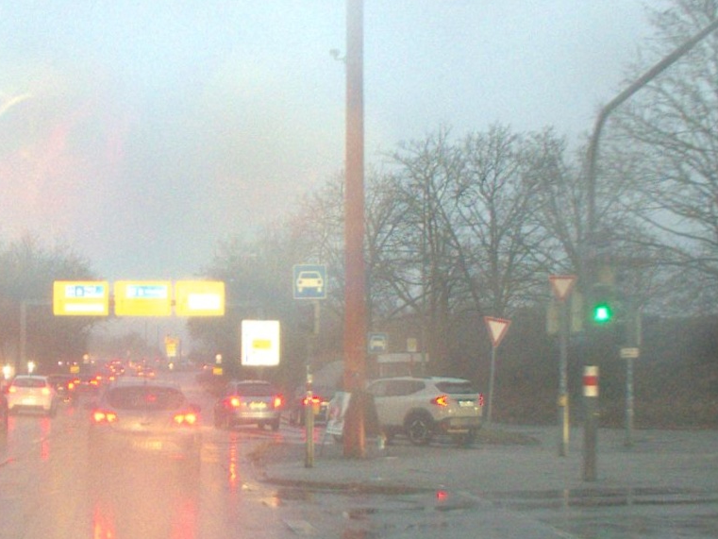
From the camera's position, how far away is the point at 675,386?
46.8 meters

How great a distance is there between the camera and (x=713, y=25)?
19.5 m

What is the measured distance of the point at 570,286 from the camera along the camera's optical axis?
3167 centimetres

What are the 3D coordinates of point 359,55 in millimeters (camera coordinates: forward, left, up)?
(31332, 24, 4107)

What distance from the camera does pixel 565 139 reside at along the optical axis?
31673mm

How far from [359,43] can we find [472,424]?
32.8 ft

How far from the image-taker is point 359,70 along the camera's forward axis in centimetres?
3129

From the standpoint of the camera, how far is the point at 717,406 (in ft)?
142

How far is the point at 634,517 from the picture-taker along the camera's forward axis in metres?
38.0

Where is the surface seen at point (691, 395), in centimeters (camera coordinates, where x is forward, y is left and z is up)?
(4549, -951, -353)

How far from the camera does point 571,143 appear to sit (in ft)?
104

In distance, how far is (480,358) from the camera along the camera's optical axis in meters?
40.7

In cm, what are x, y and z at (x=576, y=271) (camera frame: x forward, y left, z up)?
(3166, -433, -5)
